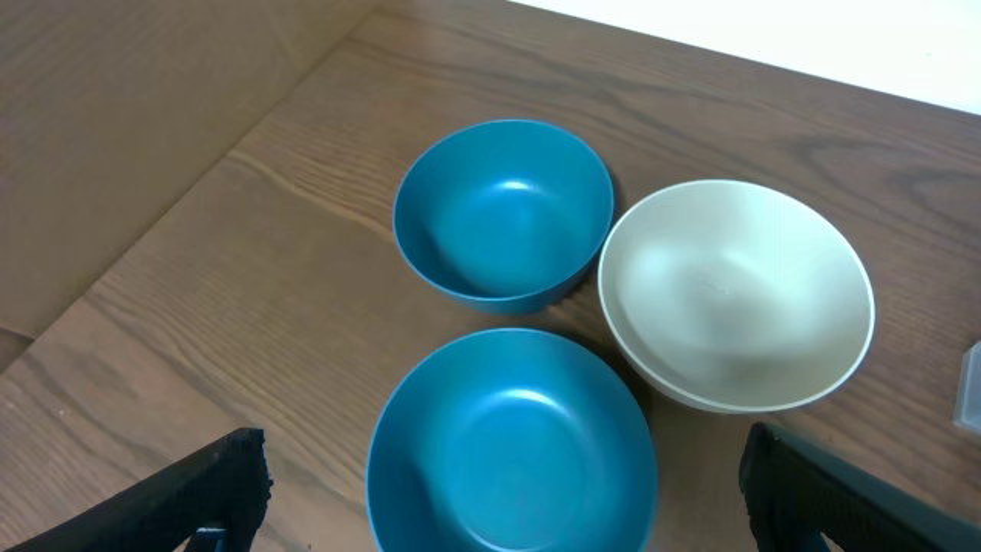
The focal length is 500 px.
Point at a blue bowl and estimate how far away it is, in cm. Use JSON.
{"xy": [512, 468], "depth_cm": 33.9}
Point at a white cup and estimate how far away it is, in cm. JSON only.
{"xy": [738, 299], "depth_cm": 38.3}
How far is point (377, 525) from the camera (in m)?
0.285
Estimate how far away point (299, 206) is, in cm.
48.7
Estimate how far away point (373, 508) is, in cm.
29.0
